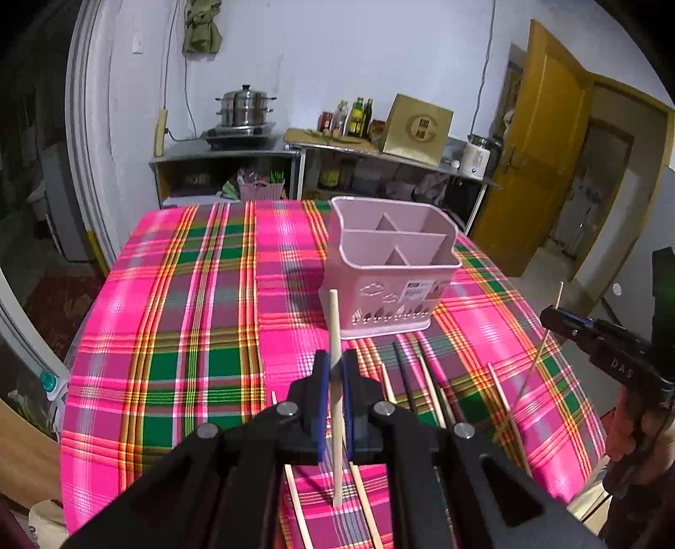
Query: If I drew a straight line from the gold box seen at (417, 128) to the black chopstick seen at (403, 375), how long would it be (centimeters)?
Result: I get 114.5 centimeters.
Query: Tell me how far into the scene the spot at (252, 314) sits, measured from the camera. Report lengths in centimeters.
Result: Roughly 31.7 centimeters.
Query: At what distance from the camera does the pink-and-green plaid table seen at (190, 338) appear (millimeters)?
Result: Its depth is about 275 millimeters.
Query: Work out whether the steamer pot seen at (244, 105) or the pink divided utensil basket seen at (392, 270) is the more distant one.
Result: The steamer pot is further.
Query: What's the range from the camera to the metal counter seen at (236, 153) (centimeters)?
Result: 95.8 centimeters.
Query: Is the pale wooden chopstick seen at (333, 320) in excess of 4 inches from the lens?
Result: yes
